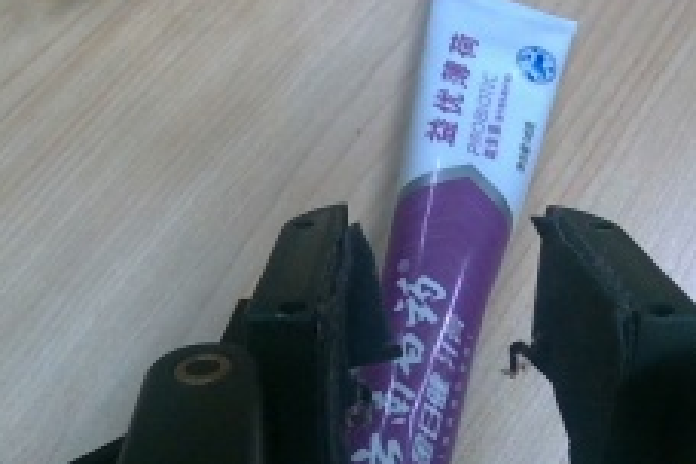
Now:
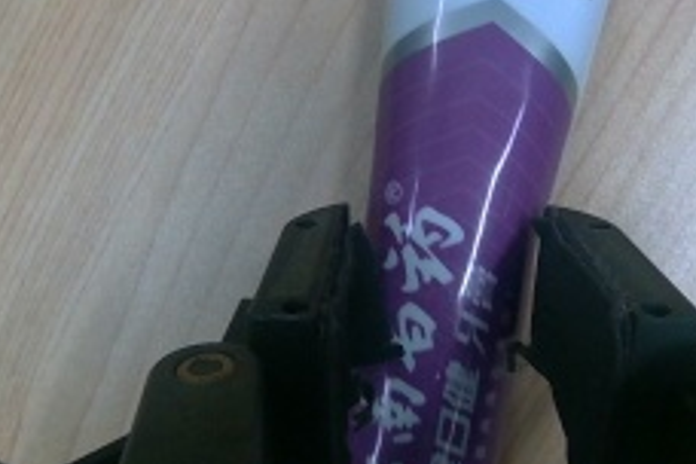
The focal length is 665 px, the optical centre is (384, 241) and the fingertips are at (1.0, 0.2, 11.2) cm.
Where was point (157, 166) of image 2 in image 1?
[221, 248]
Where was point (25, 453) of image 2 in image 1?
[62, 457]
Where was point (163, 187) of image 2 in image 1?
[222, 264]
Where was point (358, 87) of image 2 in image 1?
[374, 210]
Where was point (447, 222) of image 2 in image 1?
[436, 286]
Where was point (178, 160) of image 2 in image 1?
[237, 246]
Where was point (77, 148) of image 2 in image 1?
[162, 228]
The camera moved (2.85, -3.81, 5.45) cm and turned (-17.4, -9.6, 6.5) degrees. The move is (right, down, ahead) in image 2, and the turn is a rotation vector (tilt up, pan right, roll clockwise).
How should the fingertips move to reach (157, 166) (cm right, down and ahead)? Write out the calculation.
Same point in image 1: (221, 248)
Lens distortion: small
Without the rotation = (221, 248) rotated by (17.4, 9.6, -6.5) degrees = (322, 56)
Shift in x = 322 - 157 = 165 px
Pixels from centre = 322 - 384 = -62 px
Depth = (focal length * move right - pixels from centre * move ahead) / shift = (665 * 2.85 - (-62) * 5.45) / 165 = (1895.25 - (-337.9)) / 165 = 2233.15 / 165 = 13.5 cm
Right of the camera = (x - centre x) * depth / focal length = (157 - 384) * 13.5 / 665 = -4.6 cm
Down from the camera = (y - centre y) * depth / focal length = (166 - 241) * 13.5 / 665 = -1.5 cm
Offset = (right, down, depth) - fingertips = (-4.6, -1.5, 13.5) - (1.0, 0.2, 11.2) = (-5.6, -1.7, 2.3) cm
Between the fingers? no
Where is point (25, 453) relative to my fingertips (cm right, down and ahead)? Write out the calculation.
Same point in image 1: (62, 457)
Lens distortion: small
Without the rotation = (62, 457) rotated by (17.4, 9.6, -6.5) degrees = (216, 267)
Shift in x = 216 - 25 = 191 px
Pixels from centre = 216 - 384 = -168 px
Depth = (focal length * move right - pixels from centre * move ahead) / shift = (665 * 2.85 - (-168) * 5.45) / 191 = (1895.25 - (-915.6)) / 191 = 2810.85 / 191 = 14.7 cm
Right of the camera = (x - centre x) * depth / focal length = (25 - 384) * 14.7 / 665 = -7.9 cm
Down from the camera = (y - centre y) * depth / focal length = (453 - 241) * 14.7 / 665 = 4.7 cm
Offset = (right, down, depth) - fingertips = (-7.9, 4.7, 14.7) - (1.0, 0.2, 11.2) = (-8.9, 4.5, 3.5) cm
Between the fingers? no
